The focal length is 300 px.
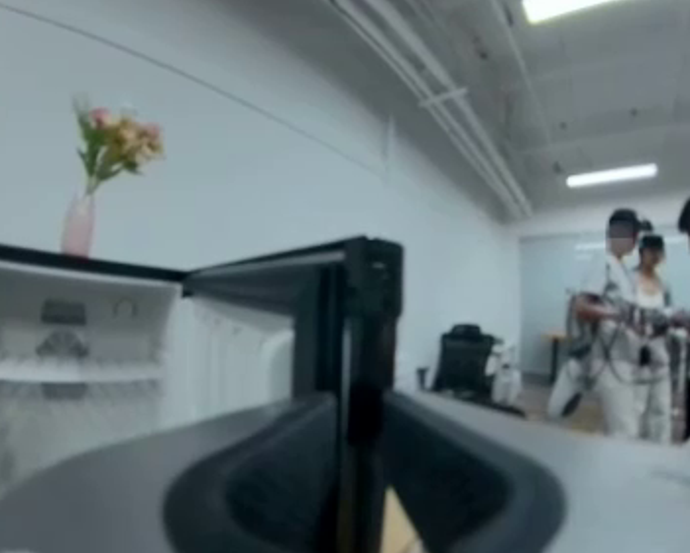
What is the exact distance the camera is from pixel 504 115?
343.7cm

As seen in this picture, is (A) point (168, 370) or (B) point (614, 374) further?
(B) point (614, 374)

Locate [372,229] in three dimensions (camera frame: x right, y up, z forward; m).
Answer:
(0.200, 0.342, 2.120)

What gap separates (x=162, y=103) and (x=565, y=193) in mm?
5786

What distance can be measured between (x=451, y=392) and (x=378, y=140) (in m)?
2.211

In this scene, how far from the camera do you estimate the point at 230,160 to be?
4.277 ft

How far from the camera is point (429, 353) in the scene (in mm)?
2660

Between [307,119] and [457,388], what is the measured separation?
247.2 centimetres

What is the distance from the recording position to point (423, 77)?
188.8 cm

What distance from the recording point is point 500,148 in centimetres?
325.2

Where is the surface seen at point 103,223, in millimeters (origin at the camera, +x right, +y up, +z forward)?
(-889, 177, 905)

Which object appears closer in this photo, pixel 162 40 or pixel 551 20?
pixel 162 40

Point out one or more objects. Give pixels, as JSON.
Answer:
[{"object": "empty shelves", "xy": [59, 357]}]

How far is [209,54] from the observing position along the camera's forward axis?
3.864 ft

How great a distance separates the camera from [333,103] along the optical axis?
1848 mm

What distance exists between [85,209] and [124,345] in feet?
0.937

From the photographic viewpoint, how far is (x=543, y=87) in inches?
109.07

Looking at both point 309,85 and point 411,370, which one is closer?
point 309,85
